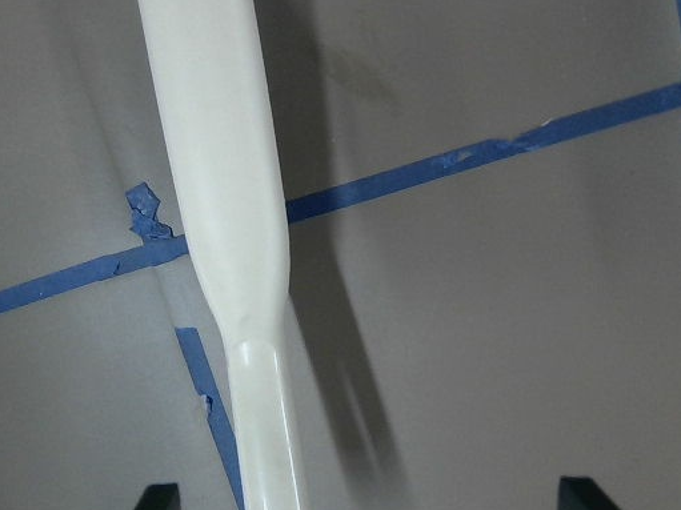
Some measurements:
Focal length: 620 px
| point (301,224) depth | 275 mm |
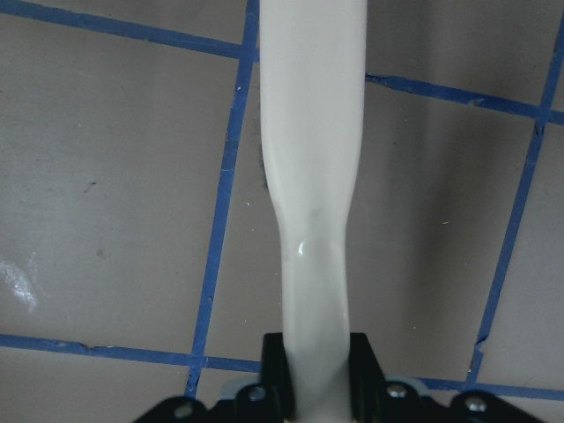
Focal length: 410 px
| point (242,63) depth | 294 mm |
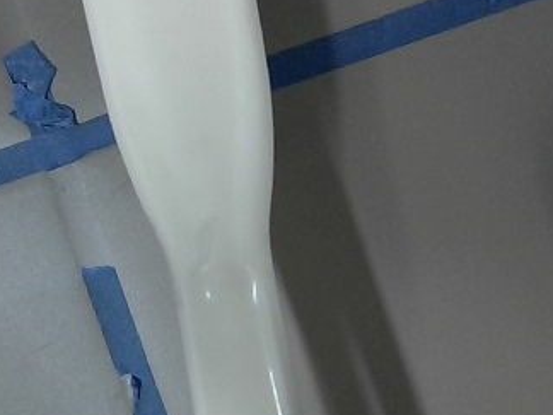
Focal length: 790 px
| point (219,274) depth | 182 mm |
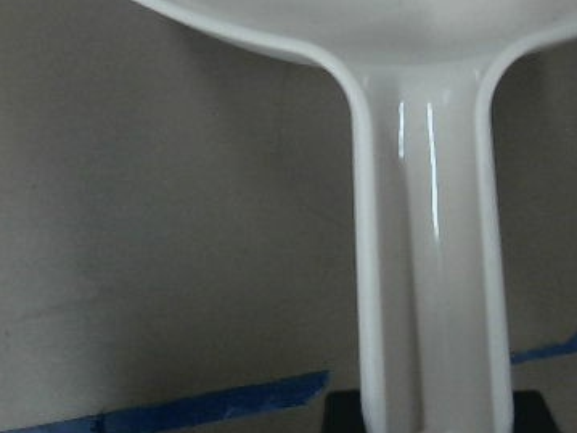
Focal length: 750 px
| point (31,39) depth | 259 mm |
